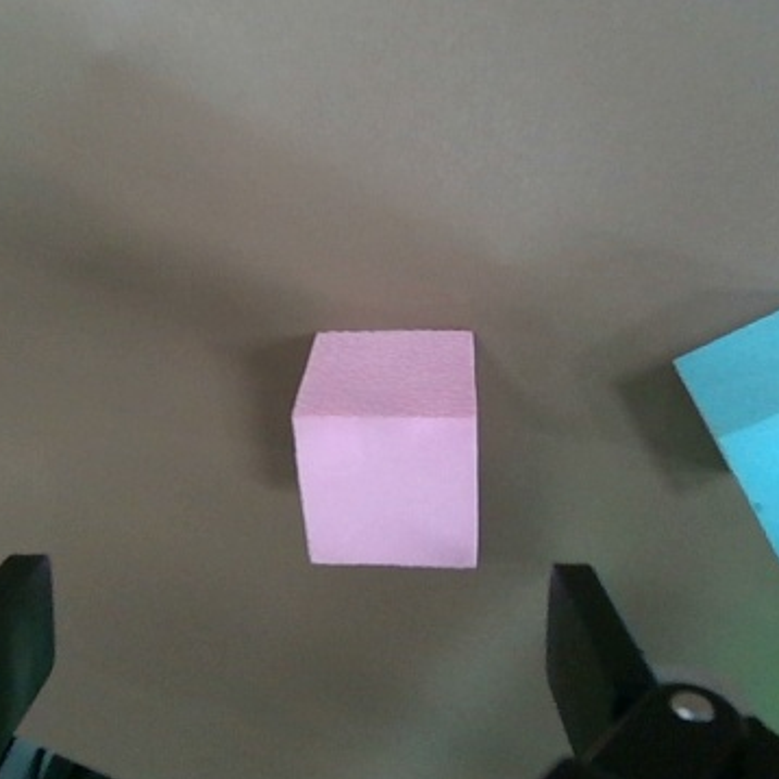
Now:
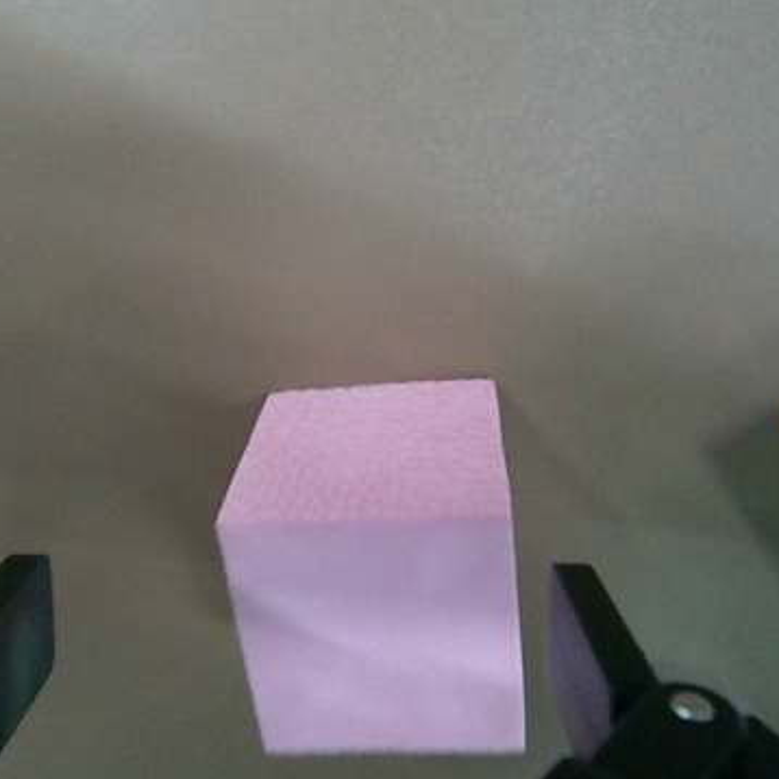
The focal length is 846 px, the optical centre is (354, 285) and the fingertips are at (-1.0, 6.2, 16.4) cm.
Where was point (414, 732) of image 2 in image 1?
[407, 554]
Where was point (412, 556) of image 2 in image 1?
[413, 446]
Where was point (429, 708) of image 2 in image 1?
[419, 541]
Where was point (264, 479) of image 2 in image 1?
[319, 390]
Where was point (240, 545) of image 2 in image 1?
[304, 430]
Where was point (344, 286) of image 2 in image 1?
[372, 261]
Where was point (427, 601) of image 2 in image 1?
[422, 475]
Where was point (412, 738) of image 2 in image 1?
[405, 558]
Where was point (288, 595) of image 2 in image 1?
[333, 464]
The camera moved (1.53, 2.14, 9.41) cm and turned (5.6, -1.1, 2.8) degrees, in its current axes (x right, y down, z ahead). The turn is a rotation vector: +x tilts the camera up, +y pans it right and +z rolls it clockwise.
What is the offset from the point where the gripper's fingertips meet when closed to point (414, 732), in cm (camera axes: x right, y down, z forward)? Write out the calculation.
Same point in image 1: (407, 554)
Lens distortion: small
Corrected for the turn = (407, 554) rotated by (-5.6, 1.1, -2.8) degrees = (441, 645)
Disparity in y = 645 − 732 = -87 px
Pixels from centre = 645 − 285 = 360 px
Depth = (focal length × move down − pixels from centre × move ahead) ÷ disparity = (846 × 2.14 − 360 × 9.41) ÷ (-87) = (1810.44 − 3387.6) ÷ (-87) = -1577.16 ÷ (-87) = 18.1 cm
Right of the camera = (x − centre x) × depth ÷ focal length = (414 − 354) × 18.1 ÷ 846 = 1.3 cm
Down from the camera = (y − centre y) × depth ÷ focal length = (732 − 285) × 18.1 ÷ 846 = 9.6 cm
From the fingertips = (right, down, depth) − fingertips = (1.3, 9.6, 18.1) − (-1.0, 6.2, 16.4) = (2.3, 3.4, 1.7) cm
Between the fingers? no
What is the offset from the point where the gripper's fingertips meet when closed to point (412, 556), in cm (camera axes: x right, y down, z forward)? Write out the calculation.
Same point in image 1: (413, 446)
Lens distortion: small
Corrected for the turn = (413, 446) rotated by (-5.6, 1.1, -2.8) degrees = (441, 530)
Disparity in x = 441 − 412 = 29 px
Pixels from centre = 441 − 354 = 87 px
Depth = (focal length × move right − pixels from centre × move ahead) ÷ disparity = (846 × 1.53 − 87 × 9.41) ÷ 29 = (1294.38 − 818.67) ÷ 29 = 475.71 ÷ 29 = 16.4 cm
Right of the camera = (x − centre x) × depth ÷ focal length = (412 − 354) × 16.4 ÷ 846 = 1.1 cm
Down from the camera = (y − centre y) × depth ÷ focal length = (556 − 285) × 16.4 ÷ 846 = 5.3 cm
From the fingertips = (right, down, depth) − fingertips = (1.1, 5.3, 16.4) − (-1.0, 6.2, 16.4) = (2.1, -0.9, 0.0) cm
Between the fingers? maybe
